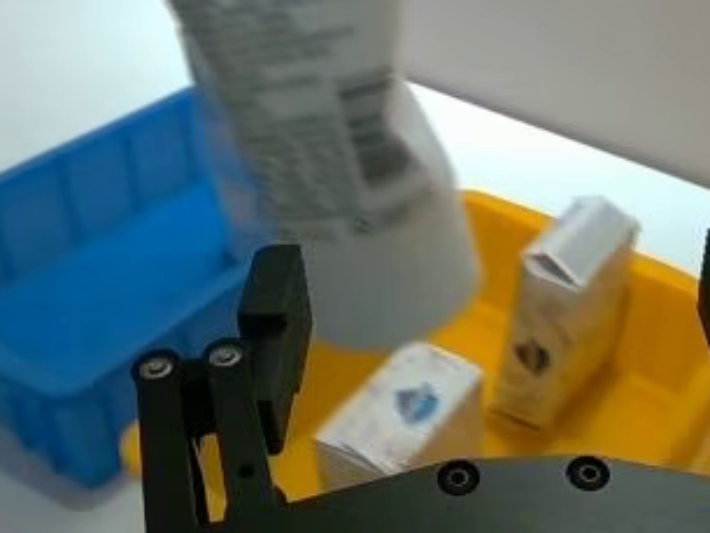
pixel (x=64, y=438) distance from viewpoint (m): 0.433
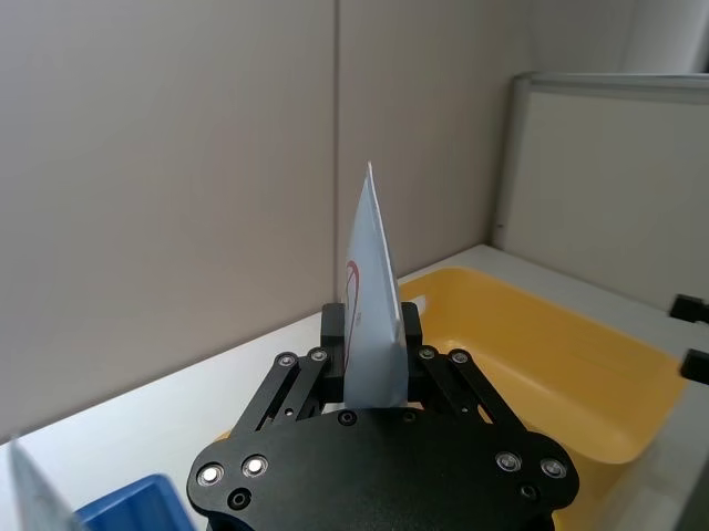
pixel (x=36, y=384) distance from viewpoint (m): 0.434
